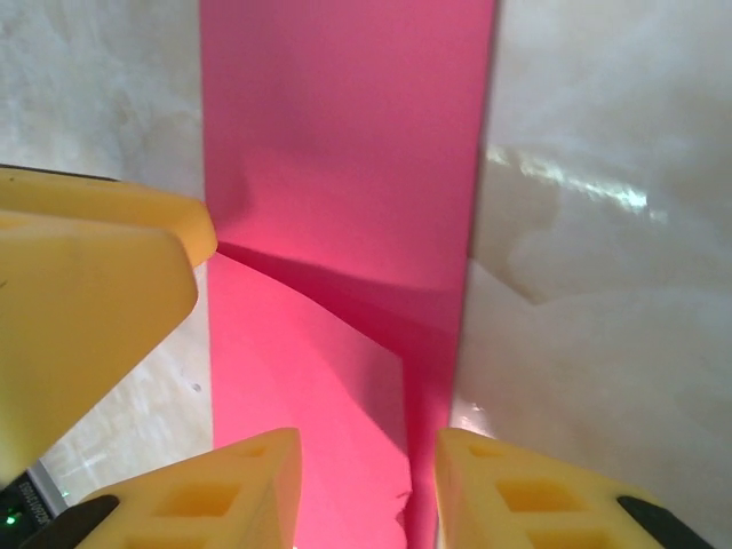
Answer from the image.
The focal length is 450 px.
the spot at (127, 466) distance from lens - 9 inches
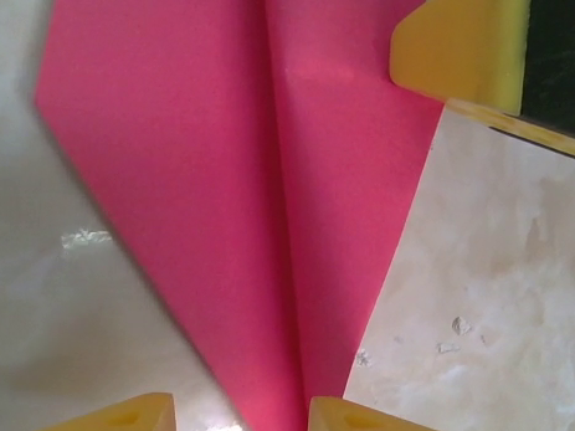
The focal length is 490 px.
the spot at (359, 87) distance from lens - 5 inches
